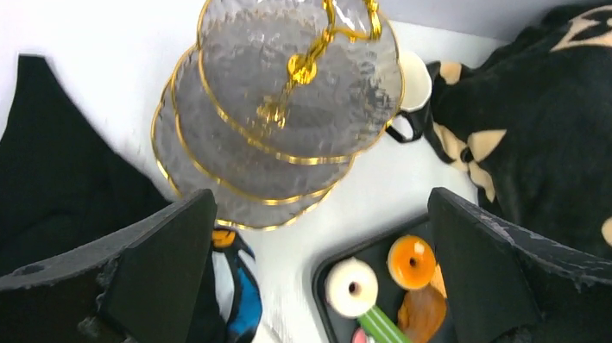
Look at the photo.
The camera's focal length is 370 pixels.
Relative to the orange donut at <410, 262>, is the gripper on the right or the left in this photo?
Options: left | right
left
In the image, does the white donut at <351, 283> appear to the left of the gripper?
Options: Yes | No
No
